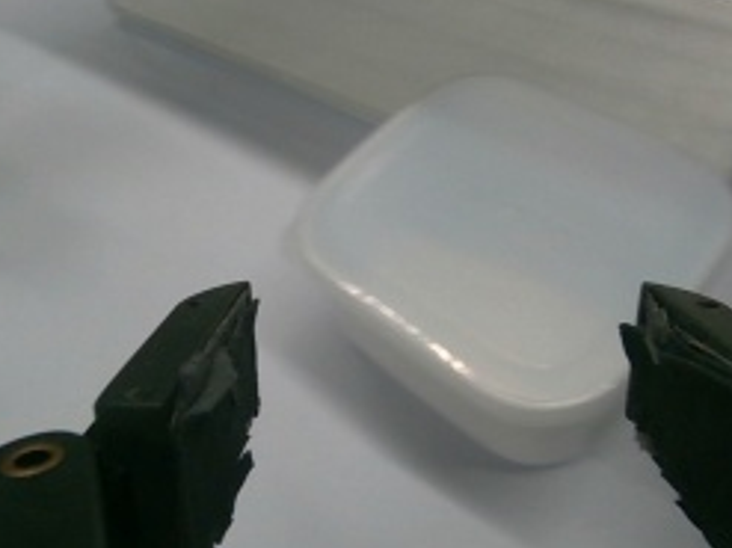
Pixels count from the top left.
> Please report how much more distance separates the camera from pixel column 90, row 279 than from the white square lidded dish at column 520, row 256. (in centimeters) Digits only.
11.9
> Tell me how far into the scene pixel column 327, row 537 sits, measured from the camera. (in centimeters) Digits only.
23.1
> pixel column 537, row 117 vs pixel column 466, row 327, which is further away
pixel column 537, row 117
